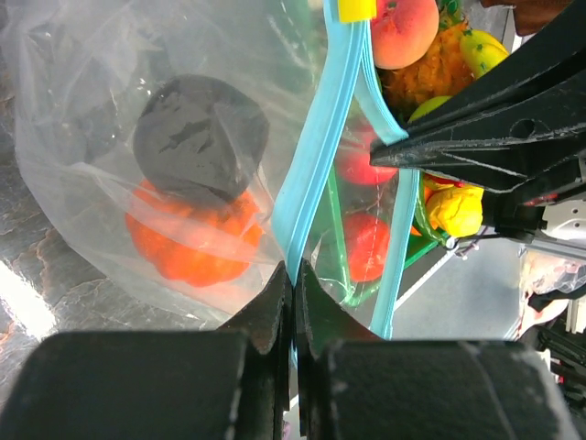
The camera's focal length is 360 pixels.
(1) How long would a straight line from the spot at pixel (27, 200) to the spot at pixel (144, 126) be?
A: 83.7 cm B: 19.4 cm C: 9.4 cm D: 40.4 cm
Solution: C
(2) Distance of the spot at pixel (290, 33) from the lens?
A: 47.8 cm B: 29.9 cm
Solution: B
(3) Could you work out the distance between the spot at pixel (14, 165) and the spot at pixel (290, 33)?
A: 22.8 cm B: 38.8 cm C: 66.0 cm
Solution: A
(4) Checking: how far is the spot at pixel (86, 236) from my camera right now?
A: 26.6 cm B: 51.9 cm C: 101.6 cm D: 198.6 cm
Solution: A
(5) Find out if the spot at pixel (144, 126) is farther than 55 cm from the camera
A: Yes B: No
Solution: B
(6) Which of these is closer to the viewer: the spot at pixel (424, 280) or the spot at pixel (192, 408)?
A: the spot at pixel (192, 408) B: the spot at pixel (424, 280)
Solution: A
